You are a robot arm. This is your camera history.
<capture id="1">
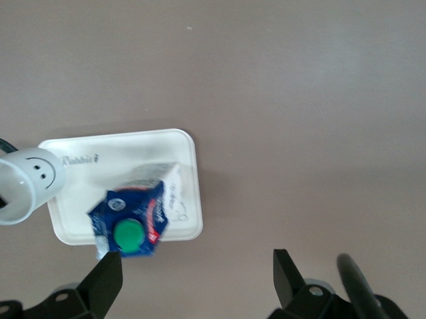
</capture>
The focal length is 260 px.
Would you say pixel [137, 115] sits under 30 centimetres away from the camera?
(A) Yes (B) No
B
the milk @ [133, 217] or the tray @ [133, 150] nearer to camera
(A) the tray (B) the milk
B
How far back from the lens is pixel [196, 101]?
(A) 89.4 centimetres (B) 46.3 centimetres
B
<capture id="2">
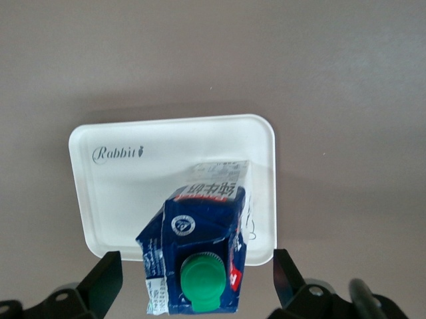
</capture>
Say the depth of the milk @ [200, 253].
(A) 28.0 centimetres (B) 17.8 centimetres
B
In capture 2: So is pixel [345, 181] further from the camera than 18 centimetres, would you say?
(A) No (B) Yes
B
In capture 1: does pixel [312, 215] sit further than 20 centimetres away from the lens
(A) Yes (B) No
A
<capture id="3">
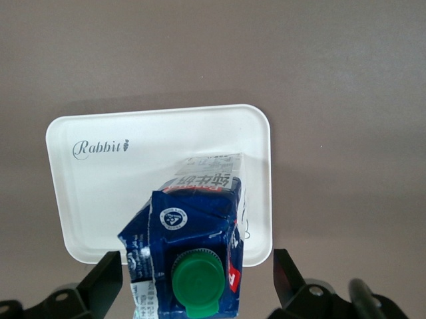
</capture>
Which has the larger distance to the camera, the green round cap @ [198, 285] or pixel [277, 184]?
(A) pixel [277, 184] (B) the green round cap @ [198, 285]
A
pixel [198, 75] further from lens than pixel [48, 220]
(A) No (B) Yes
A
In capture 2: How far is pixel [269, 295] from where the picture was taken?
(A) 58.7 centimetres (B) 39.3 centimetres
B
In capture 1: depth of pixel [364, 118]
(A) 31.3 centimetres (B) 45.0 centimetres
B
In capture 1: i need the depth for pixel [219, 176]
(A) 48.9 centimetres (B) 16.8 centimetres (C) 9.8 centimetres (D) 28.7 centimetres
A
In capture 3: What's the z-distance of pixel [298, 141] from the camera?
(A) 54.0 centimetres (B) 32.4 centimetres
B
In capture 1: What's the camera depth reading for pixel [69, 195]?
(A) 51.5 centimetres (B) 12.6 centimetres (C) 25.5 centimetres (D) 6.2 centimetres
A
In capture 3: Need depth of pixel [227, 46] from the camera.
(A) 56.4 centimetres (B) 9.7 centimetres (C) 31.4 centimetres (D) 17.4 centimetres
C
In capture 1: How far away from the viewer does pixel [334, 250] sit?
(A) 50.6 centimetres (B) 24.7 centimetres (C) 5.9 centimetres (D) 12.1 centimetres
A
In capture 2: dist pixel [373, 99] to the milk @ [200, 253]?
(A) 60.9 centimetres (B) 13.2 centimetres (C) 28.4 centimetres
C
